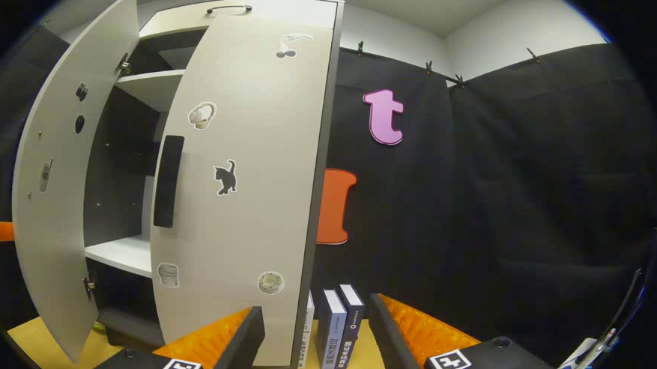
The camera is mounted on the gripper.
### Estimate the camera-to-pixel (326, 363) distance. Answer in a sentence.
The distance between the lens and pixel (326, 363) is 48.0 centimeters.

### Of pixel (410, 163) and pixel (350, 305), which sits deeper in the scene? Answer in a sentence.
Given pixel (410, 163) and pixel (350, 305), the farther one from the lens is pixel (410, 163).

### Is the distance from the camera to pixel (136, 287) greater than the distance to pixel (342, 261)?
No.

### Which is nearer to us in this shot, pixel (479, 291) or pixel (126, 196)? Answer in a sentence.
Comparing how far pixel (479, 291) and pixel (126, 196) are from the camera, the nearer is pixel (126, 196).

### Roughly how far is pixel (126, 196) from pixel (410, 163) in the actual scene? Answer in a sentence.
The distance separating pixel (126, 196) and pixel (410, 163) is roughly 107.4 centimeters.

